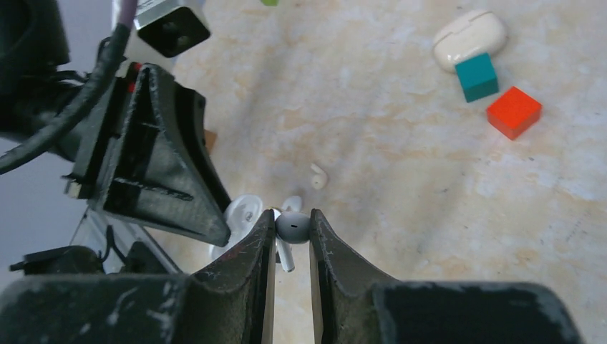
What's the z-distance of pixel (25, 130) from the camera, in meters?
approx. 0.214 m

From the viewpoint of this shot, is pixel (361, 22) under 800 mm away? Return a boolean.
true

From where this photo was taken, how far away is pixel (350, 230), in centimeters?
approx. 29.5 cm

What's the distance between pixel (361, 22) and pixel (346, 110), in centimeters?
approx. 10.9 cm

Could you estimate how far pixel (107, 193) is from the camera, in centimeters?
approx. 18.9 cm

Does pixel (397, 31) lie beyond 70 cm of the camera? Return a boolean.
false

